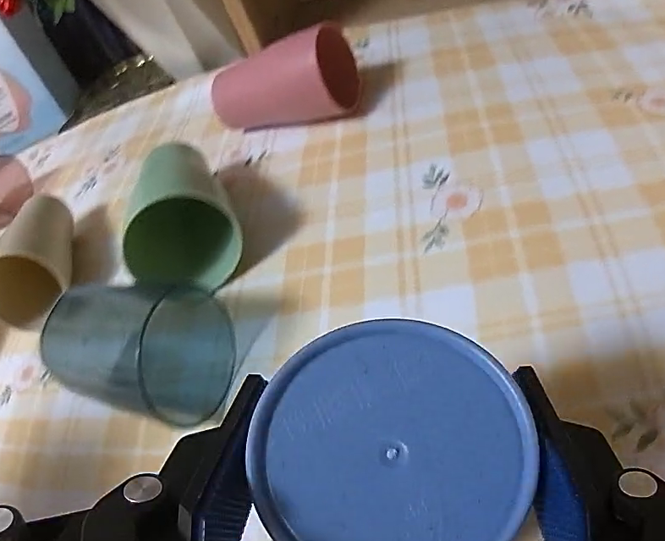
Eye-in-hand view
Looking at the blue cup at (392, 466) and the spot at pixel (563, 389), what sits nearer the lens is the blue cup at (392, 466).
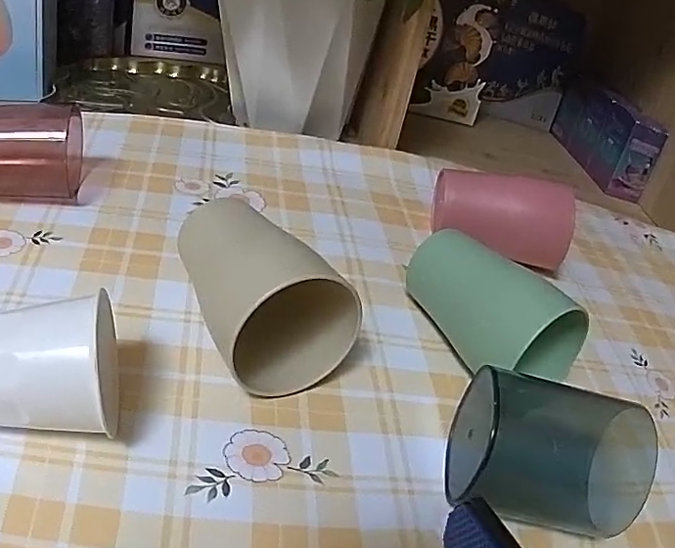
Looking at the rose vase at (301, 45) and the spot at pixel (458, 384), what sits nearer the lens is the spot at pixel (458, 384).
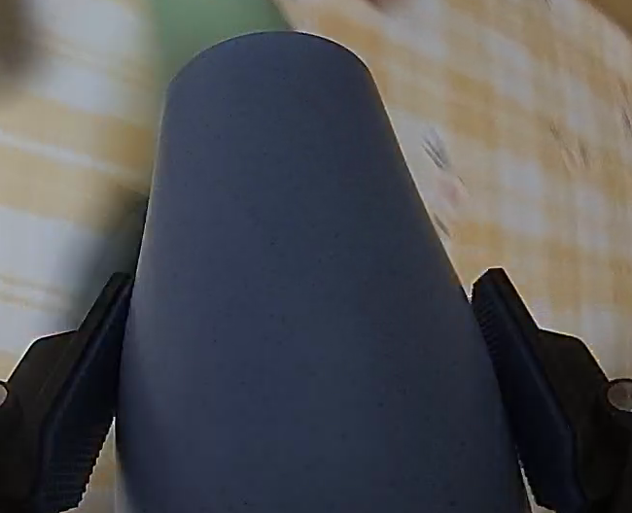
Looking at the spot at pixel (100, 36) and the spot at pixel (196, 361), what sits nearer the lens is the spot at pixel (196, 361).
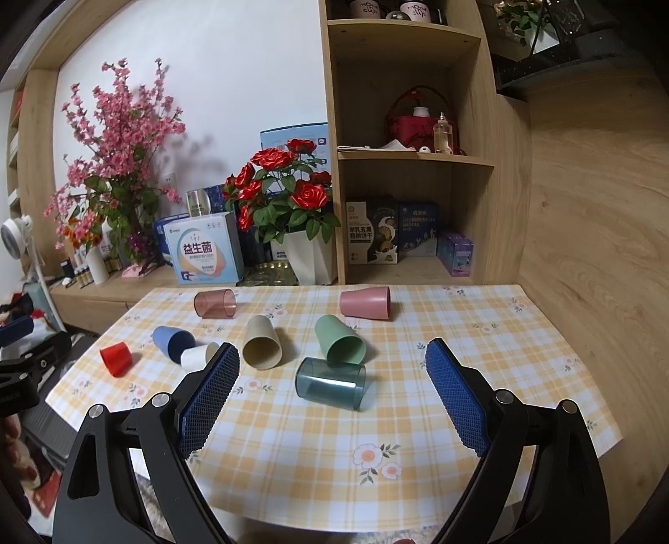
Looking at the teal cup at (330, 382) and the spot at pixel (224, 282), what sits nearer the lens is the teal cup at (330, 382).
